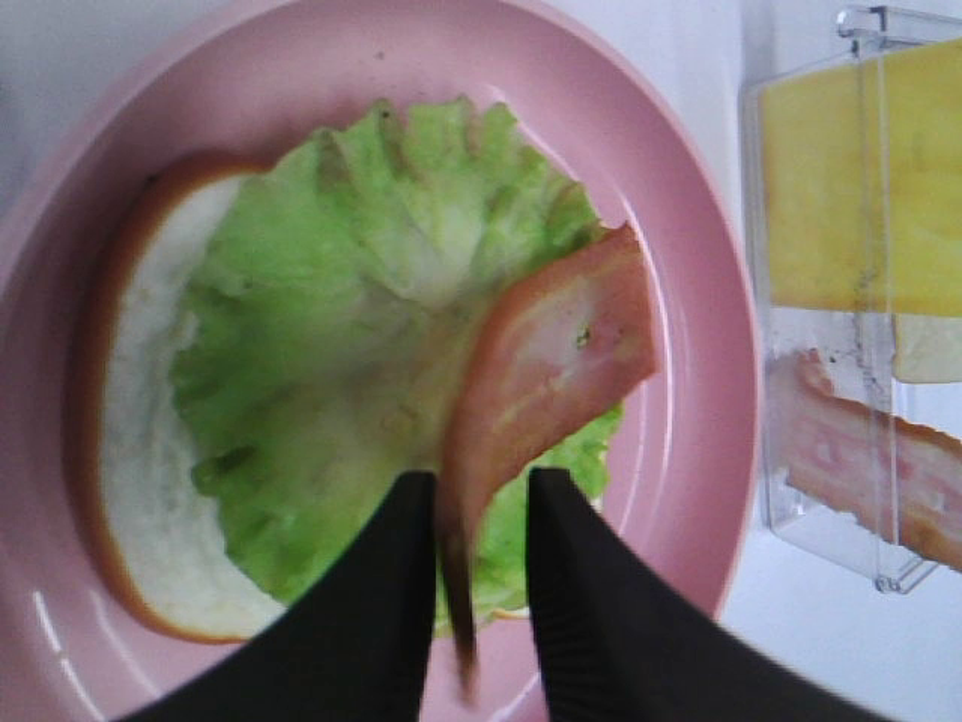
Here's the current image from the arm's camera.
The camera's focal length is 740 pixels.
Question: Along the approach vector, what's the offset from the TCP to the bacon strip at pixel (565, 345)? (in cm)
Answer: 6.2 centimeters

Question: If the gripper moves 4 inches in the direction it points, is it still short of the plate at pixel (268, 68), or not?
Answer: No

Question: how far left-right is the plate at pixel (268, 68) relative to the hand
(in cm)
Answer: Left by 4.0 centimeters

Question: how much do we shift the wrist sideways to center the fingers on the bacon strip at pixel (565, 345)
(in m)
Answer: Right by 0.022 meters

